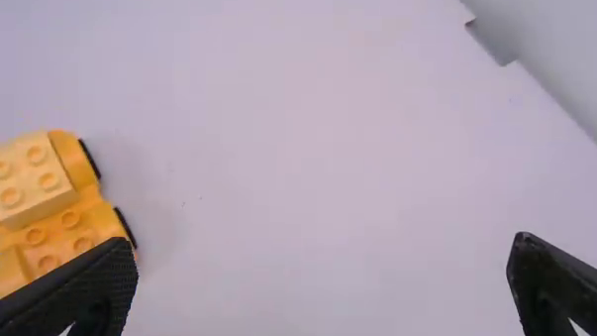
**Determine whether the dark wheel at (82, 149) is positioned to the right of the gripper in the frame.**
No

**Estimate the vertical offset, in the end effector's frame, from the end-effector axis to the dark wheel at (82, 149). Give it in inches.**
1.6 down

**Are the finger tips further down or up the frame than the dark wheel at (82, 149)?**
Down

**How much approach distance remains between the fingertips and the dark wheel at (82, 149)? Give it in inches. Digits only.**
4.6

